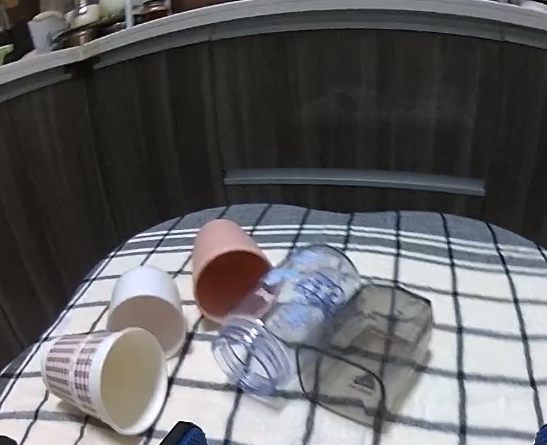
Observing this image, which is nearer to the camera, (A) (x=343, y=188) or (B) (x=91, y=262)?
(A) (x=343, y=188)

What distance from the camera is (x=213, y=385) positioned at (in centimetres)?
28.7

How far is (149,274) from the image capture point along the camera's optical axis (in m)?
0.33

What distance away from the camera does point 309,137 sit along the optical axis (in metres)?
0.85

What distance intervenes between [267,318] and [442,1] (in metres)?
0.68

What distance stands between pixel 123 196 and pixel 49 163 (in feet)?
0.83

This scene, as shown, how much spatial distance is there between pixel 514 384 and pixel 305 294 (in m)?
0.17

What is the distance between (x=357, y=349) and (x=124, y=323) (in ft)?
0.61

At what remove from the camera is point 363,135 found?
809 mm

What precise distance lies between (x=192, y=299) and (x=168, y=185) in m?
0.66

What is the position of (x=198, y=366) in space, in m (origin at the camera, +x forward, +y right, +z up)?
(0.307, -0.066, -0.114)

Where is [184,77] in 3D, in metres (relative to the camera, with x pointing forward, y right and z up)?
(0.865, -0.218, 0.339)

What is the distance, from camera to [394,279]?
15.12 inches

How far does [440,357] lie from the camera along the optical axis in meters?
0.28

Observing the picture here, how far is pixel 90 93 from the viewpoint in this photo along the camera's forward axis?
3.118ft

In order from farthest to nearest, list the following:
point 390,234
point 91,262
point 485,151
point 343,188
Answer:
point 91,262
point 343,188
point 485,151
point 390,234

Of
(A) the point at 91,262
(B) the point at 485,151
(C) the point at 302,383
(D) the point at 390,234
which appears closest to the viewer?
(C) the point at 302,383

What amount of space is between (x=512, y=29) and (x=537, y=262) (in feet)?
1.70

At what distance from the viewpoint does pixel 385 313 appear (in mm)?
258

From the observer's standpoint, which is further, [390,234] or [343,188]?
[343,188]

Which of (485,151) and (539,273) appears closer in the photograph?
(539,273)

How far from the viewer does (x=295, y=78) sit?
2.623ft

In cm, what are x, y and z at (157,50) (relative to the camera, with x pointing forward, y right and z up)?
(85.2, -29.0, 41.3)
